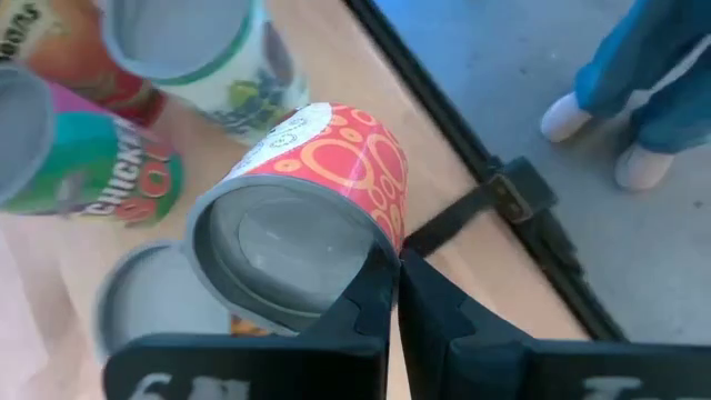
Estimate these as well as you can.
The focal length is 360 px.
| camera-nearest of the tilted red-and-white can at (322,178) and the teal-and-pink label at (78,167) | tilted red-and-white can |
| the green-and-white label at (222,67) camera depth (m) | 0.147 |
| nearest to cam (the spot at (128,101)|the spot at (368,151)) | spot at (368,151) |
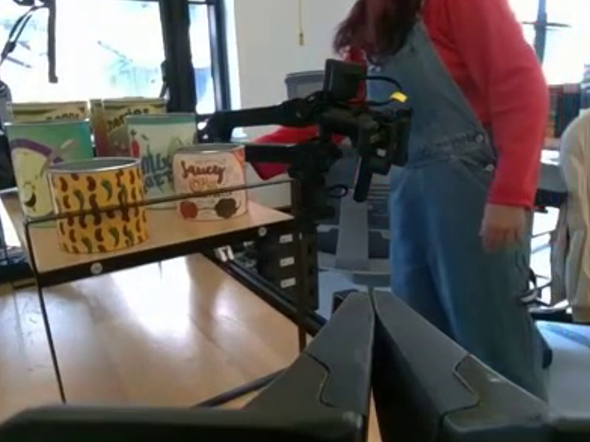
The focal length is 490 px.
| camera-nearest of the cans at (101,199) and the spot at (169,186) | cans at (101,199) |
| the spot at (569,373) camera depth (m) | 1.614 |
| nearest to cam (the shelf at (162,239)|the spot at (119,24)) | shelf at (162,239) |
